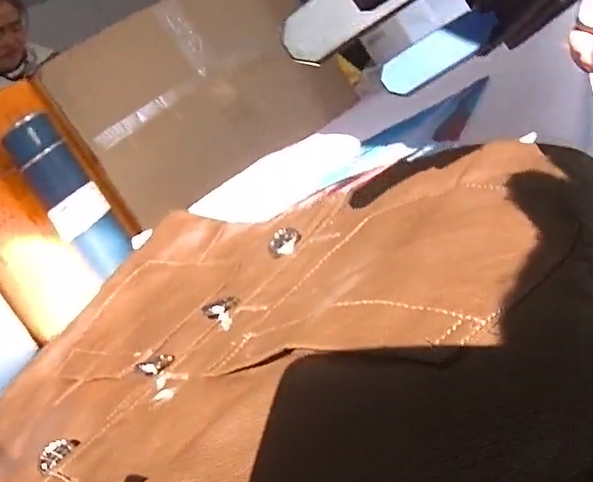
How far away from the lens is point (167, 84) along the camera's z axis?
2.776 ft

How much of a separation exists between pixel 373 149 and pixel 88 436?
0.355 metres

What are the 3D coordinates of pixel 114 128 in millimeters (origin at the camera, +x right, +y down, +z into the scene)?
(-227, -145, 804)

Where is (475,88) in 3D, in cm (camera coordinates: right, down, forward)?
(14.6, -12.9, 52.7)

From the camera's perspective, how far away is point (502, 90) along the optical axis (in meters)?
0.487

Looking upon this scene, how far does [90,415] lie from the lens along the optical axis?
309 mm

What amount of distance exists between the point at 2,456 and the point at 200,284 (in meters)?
0.162

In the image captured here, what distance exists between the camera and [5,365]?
25.26 inches

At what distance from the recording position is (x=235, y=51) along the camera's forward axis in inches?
35.69

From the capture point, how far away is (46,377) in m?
0.437

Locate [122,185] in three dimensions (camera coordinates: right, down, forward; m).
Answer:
(-0.215, -0.071, 0.803)

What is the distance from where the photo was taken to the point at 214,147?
2.865 feet

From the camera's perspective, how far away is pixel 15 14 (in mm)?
1433

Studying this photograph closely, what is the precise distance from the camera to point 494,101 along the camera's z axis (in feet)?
1.526
